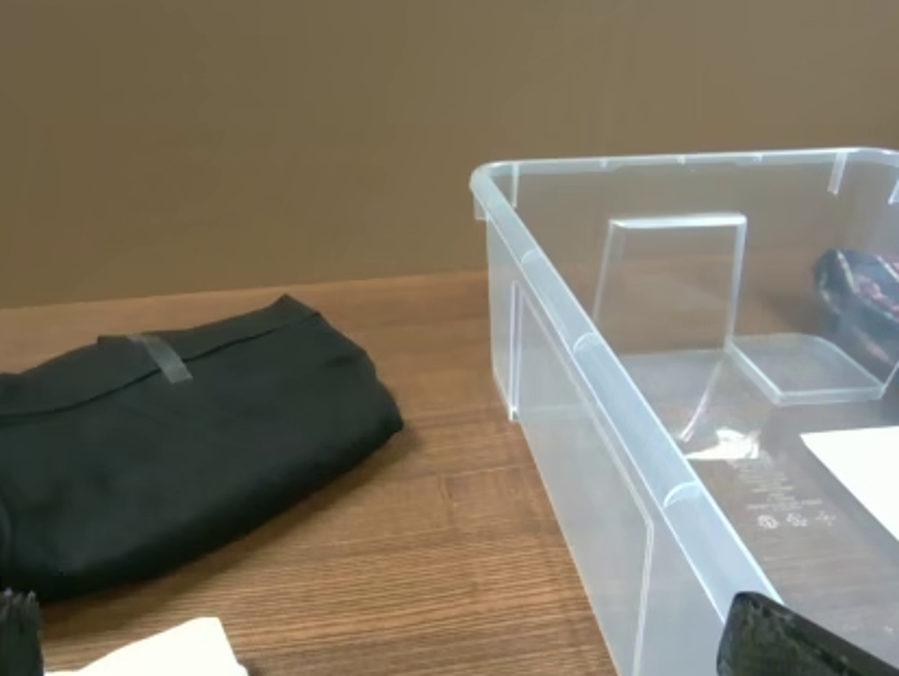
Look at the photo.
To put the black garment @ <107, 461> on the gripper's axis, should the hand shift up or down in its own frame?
Down.
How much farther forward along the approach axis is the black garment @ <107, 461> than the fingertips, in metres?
About 0.22 metres.
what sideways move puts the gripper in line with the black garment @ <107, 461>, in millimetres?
137 millimetres left.
